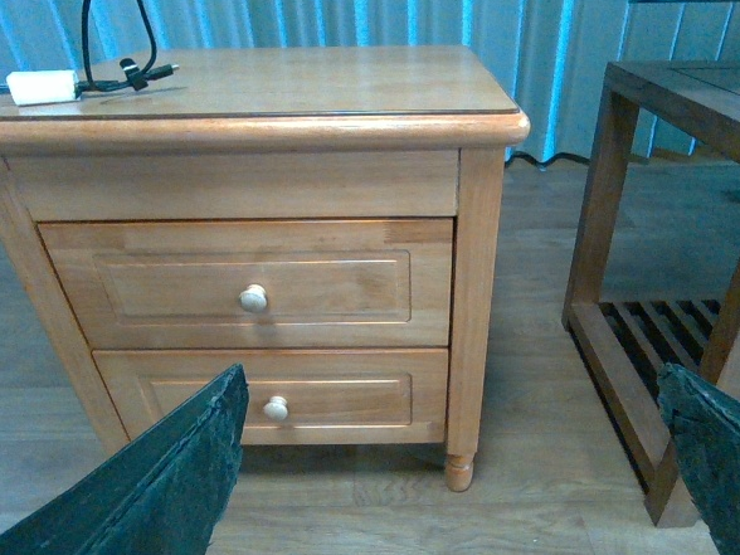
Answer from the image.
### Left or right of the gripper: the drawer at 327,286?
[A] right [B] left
B

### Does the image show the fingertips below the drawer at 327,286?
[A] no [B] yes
B

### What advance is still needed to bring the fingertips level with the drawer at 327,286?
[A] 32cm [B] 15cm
A

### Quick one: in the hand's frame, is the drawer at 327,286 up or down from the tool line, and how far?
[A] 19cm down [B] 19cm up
A

